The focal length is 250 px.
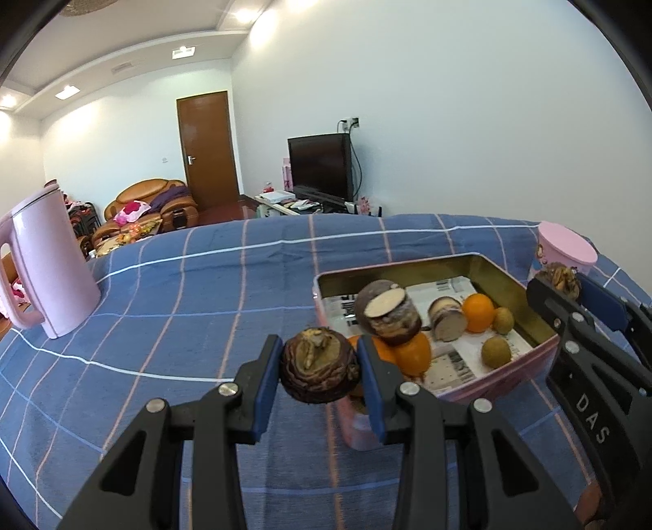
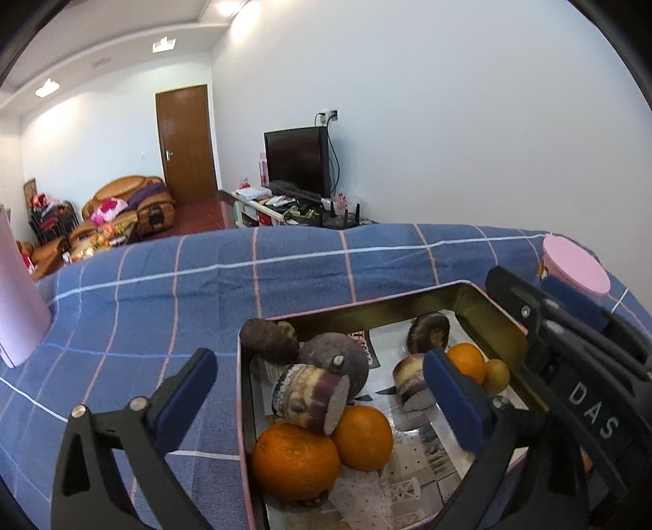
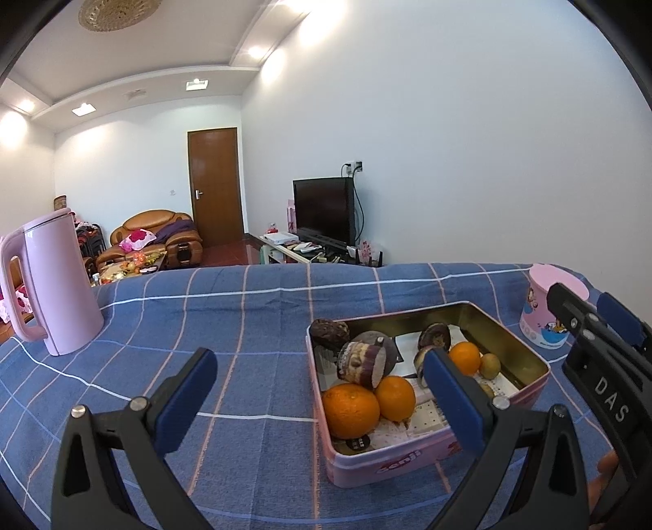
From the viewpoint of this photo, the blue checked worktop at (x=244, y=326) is 30.4 cm away.
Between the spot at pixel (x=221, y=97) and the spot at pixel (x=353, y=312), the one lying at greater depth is the spot at pixel (x=221, y=97).
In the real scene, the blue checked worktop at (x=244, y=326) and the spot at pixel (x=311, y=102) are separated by 220.7 cm, point to point.
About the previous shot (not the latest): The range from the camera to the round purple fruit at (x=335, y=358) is 12.6 cm.
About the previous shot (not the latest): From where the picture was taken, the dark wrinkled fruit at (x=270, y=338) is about 14.7 cm away.
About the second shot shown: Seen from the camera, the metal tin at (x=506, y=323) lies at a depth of 15.5 cm.
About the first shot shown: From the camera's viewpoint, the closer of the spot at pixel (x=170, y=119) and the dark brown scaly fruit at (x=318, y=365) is the dark brown scaly fruit at (x=318, y=365).
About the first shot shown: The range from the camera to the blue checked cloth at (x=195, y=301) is 27.9 cm.
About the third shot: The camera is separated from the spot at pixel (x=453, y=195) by 102.0 cm.
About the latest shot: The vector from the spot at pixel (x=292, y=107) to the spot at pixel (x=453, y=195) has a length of 196.4 cm.
